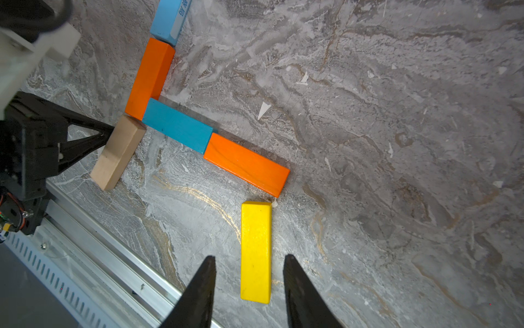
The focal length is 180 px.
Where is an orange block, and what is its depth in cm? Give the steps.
Pixel: (266, 174)
Opposite edges: (207, 146), (284, 184)
Apparent size = √((284 − 207)² + (184 − 146)²) = 86 px
Real size ≈ 8.9 cm
Distance = focal length × real size ÷ apparent size = 180 × 8.9 ÷ 86 = 18.6 cm
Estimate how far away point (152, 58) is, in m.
0.21
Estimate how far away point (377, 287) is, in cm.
17.0
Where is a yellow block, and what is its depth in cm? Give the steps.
Pixel: (255, 265)
Opposite edges: (241, 252), (271, 252)
Apparent size = 271 − 241 = 30 px
Real size ≈ 3.0 cm
Distance = focal length × real size ÷ apparent size = 180 × 3.0 ÷ 30 = 18.0 cm
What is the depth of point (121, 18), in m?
0.25
